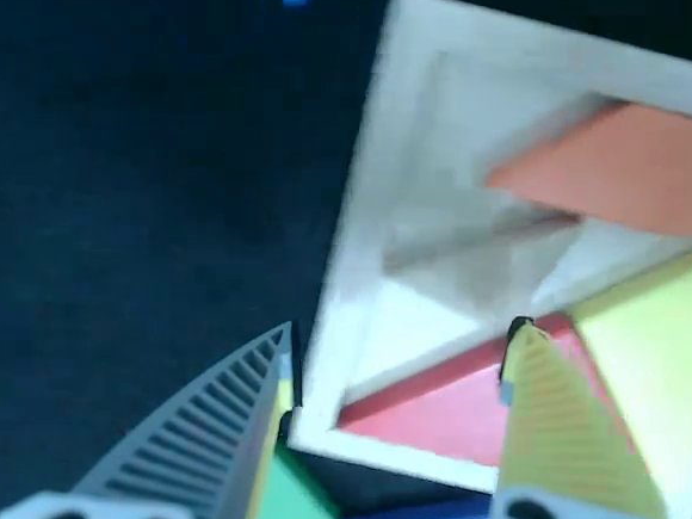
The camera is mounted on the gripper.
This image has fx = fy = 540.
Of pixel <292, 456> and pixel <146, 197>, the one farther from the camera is pixel <292, 456>.
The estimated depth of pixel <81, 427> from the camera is 16.0 centimetres.
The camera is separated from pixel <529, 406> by 10.1 centimetres.
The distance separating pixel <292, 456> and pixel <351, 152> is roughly 9.5 centimetres.
